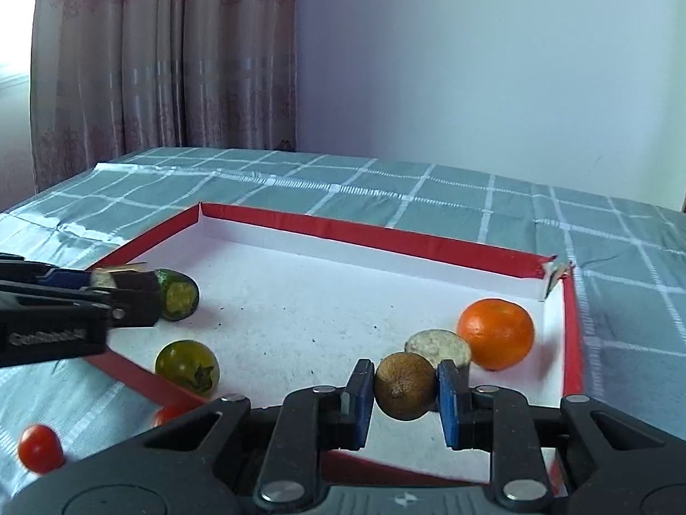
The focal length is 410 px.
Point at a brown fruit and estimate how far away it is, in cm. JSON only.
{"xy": [404, 375], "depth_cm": 12.7}
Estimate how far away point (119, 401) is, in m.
0.18
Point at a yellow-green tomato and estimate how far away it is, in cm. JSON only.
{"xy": [186, 362], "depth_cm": 17.7}
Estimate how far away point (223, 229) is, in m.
0.35
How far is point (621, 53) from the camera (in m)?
0.79
